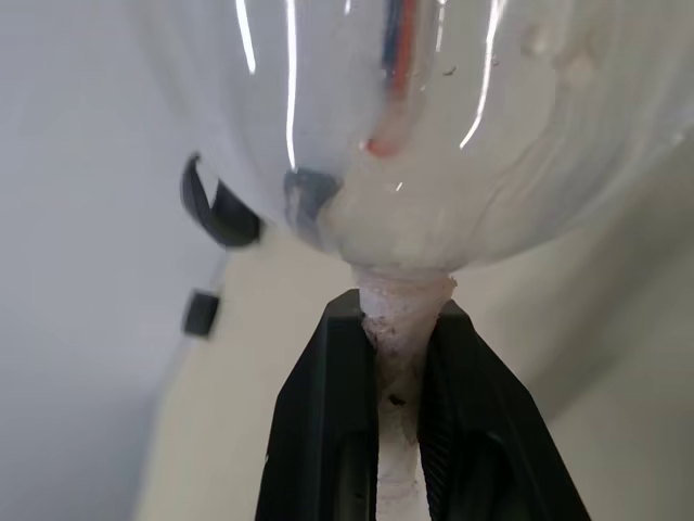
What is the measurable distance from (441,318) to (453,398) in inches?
0.65

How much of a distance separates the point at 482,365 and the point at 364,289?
22 mm

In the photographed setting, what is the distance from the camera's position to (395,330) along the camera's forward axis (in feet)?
0.23

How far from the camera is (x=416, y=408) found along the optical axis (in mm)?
76

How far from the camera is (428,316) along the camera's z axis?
0.07 metres

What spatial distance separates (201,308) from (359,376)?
54.6 centimetres

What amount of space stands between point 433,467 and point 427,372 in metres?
0.01

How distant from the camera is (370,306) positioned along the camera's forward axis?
70 mm

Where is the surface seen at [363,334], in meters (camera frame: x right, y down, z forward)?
(0.003, 0.012, 0.070)

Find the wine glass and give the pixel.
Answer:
(412, 142)

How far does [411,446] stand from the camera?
79 mm

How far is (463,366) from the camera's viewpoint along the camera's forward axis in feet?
0.21

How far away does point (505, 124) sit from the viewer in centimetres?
10.2

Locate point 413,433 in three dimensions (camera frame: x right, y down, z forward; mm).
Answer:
(12, 31, 78)

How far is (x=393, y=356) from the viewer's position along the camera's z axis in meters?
0.07
